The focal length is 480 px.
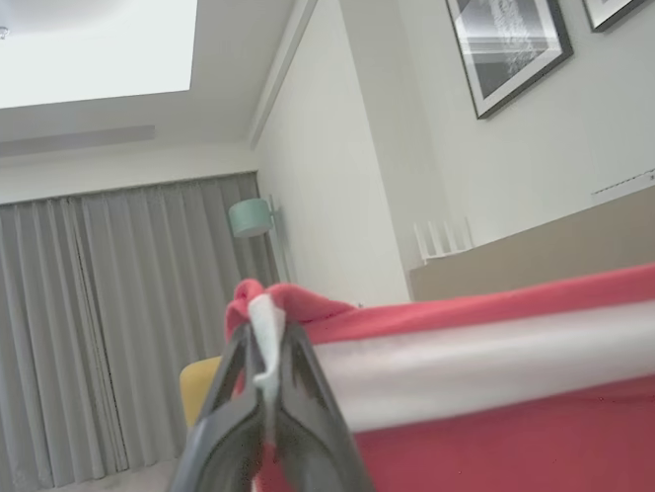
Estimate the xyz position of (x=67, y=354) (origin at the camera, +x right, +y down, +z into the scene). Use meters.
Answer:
(-1.844, 0.761, 3.176)

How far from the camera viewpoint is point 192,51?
2769 millimetres

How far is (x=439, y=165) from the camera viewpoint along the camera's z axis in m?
2.20

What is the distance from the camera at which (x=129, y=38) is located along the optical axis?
8.252 ft

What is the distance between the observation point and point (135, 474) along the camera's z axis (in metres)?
2.93

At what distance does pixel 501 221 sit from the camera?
189.4 centimetres

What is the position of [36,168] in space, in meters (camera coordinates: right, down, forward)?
(-2.142, -0.586, 3.395)

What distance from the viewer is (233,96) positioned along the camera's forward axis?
3.33 m

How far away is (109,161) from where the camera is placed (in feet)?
11.75

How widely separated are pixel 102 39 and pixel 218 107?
1.01 metres

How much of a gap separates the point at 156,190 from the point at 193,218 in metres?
0.36

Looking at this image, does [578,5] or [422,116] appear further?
[422,116]

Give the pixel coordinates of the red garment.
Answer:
(571, 484)

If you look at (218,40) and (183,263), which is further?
(183,263)

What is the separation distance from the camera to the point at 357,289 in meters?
2.46

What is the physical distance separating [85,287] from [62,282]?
0.17 metres

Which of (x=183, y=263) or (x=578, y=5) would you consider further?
(x=183, y=263)

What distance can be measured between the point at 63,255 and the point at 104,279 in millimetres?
338
